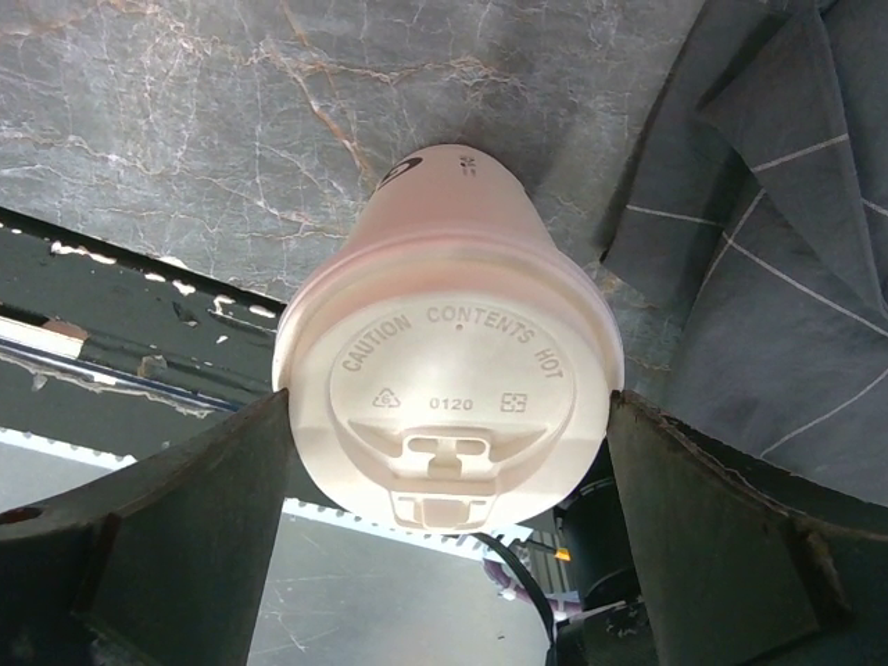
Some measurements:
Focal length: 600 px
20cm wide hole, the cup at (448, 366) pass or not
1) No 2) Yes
2
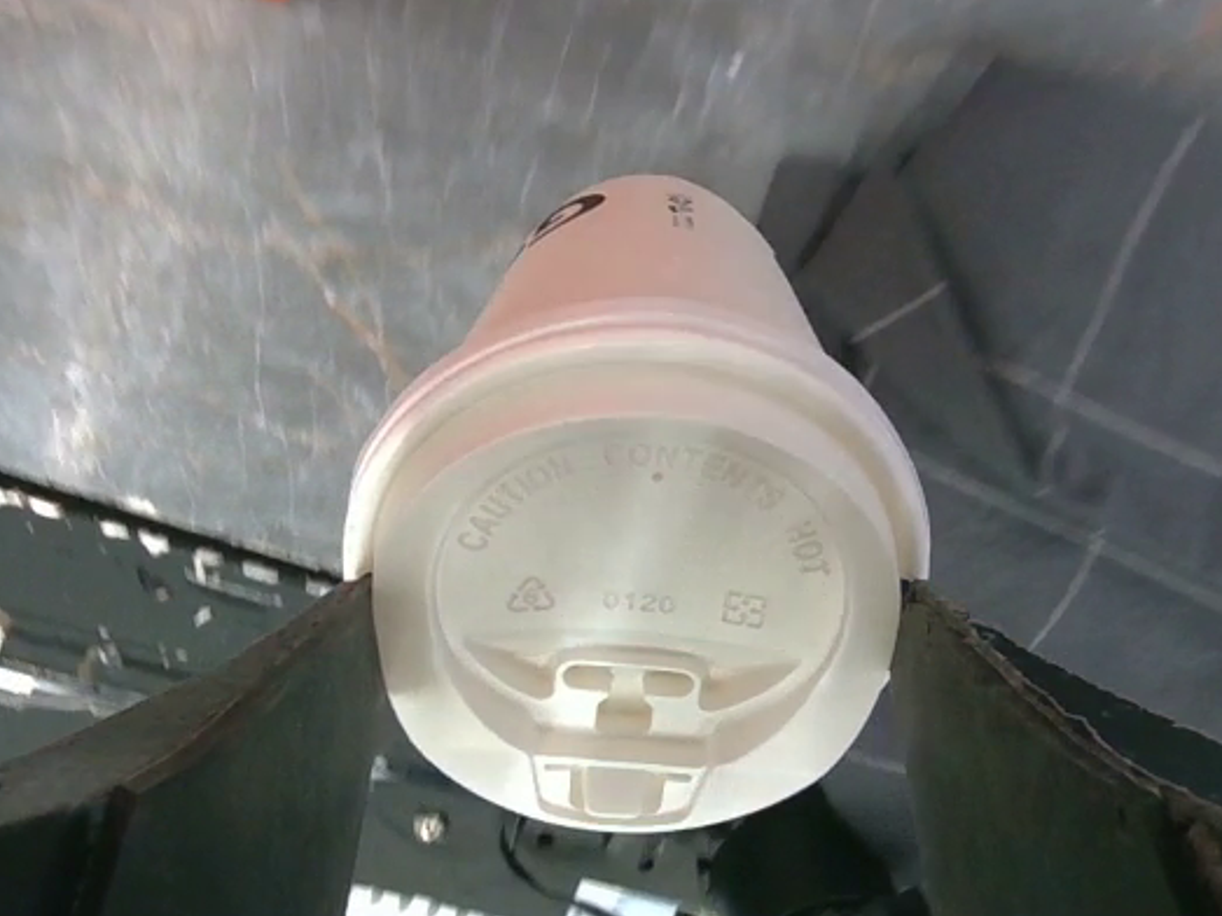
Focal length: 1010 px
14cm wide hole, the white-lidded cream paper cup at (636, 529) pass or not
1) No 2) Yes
2
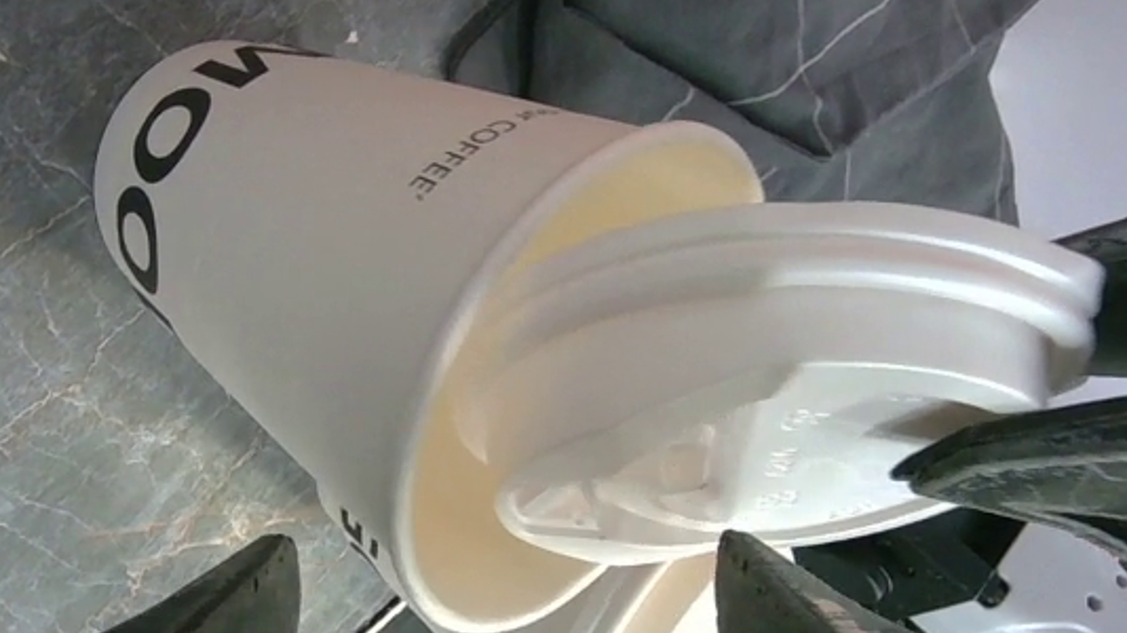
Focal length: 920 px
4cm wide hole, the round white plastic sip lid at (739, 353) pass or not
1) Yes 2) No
2
